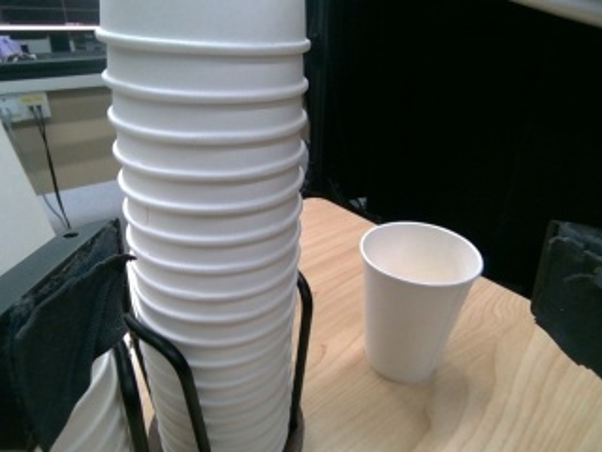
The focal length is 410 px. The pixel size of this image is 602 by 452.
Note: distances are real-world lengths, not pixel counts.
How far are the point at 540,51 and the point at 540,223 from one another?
41.7 centimetres

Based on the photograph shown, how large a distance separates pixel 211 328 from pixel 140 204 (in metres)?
0.065

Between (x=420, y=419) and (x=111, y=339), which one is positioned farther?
(x=420, y=419)

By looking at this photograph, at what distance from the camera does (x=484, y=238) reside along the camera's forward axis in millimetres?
1217

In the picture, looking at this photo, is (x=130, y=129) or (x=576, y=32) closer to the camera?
(x=130, y=129)

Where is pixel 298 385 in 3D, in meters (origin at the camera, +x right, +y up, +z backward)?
(-0.002, -0.103, -0.264)

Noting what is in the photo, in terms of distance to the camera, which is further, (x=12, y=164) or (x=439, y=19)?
(x=439, y=19)

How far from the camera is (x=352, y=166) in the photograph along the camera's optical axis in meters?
1.575

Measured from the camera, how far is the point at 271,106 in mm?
157

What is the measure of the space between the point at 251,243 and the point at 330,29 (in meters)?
1.464

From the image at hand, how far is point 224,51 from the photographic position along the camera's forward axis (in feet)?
0.454

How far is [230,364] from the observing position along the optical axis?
0.657 ft

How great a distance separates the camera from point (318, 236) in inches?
21.35

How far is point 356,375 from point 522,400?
129mm

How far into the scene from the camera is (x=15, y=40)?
1435 millimetres

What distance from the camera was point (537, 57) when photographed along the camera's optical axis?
38.21 inches

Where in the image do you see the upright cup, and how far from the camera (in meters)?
(416, 298), 0.279 meters

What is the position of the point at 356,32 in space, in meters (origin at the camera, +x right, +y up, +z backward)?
(0.182, 0.639, -1.356)
